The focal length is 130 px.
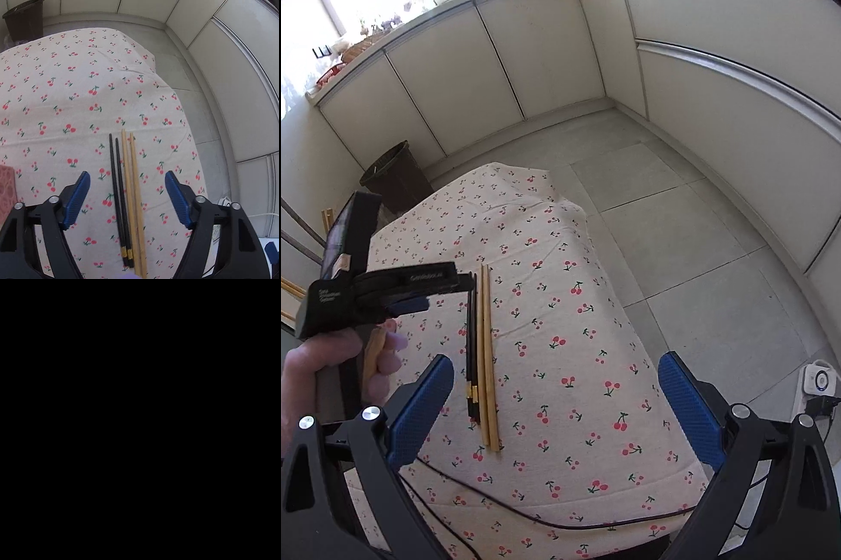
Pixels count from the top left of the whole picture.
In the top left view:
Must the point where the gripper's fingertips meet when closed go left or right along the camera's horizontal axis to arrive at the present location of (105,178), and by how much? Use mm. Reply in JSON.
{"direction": "left", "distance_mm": 33}

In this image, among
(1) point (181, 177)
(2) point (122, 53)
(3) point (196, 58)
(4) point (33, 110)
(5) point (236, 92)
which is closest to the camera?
(4) point (33, 110)

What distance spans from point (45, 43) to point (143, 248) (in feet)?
1.397

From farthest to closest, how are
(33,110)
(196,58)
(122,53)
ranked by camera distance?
(196,58)
(122,53)
(33,110)

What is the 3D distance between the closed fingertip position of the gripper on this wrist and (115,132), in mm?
71

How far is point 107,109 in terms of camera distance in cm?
18.3

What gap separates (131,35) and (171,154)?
2.827 feet

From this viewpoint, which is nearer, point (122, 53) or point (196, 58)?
point (122, 53)

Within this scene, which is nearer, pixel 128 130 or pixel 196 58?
pixel 128 130

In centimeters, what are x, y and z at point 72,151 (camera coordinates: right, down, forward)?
(-8.5, 1.5, 15.4)

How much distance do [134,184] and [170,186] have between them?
7.3cm

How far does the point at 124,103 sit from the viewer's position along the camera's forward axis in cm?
19.7

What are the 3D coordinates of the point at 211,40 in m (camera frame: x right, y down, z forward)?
(0.407, -0.538, 0.490)

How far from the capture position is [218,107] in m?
0.587

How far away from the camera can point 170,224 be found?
0.168 metres

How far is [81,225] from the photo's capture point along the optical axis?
0.130m

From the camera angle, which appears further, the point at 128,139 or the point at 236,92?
the point at 236,92

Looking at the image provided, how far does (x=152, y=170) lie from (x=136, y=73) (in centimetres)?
16.6

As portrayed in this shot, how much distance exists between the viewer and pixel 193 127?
0.594 m

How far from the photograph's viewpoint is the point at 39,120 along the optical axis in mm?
144

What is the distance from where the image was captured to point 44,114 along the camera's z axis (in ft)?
0.486

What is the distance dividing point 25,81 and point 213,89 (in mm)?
766

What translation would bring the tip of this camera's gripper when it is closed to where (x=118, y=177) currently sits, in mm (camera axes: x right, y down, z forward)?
(-16, 14, 35)

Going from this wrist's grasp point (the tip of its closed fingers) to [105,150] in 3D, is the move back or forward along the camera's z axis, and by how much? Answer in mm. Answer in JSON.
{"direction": "forward", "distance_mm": 40}

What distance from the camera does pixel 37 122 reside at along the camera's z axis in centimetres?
14.3

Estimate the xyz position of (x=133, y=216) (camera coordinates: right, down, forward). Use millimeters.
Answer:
(-5, 100, 151)

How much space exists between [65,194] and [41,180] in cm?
9.5
